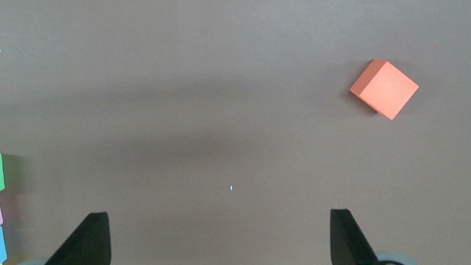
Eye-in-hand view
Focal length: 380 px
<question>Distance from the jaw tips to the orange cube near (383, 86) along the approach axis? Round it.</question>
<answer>Approximately 37 centimeters.</answer>
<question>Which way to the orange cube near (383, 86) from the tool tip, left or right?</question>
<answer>My answer: right.</answer>
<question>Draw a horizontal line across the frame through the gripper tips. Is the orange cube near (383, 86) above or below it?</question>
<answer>The orange cube near (383, 86) appears above the gripper tips in the frame.</answer>
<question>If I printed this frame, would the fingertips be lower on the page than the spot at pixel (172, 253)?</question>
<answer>No.</answer>
